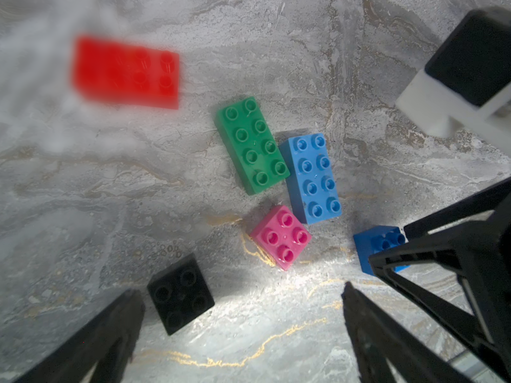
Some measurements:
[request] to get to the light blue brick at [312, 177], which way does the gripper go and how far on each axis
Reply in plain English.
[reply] 5.4 cm right, 1.5 cm up and 8.8 cm forward from the fingertips.
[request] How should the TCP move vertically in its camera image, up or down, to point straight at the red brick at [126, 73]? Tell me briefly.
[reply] Should be up.
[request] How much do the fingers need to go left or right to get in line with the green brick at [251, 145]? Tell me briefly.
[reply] About 0.6 cm right, I think.
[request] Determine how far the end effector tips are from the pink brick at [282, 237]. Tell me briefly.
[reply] 6.5 cm.
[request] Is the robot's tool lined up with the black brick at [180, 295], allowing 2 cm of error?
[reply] no
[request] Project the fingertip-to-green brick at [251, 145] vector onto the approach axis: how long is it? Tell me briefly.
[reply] Approx. 8.9 cm.
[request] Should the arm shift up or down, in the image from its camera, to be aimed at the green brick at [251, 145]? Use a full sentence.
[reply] Shift up, then it points at the green brick at [251, 145].
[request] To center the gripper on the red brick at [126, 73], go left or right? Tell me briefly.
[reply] Should be left.
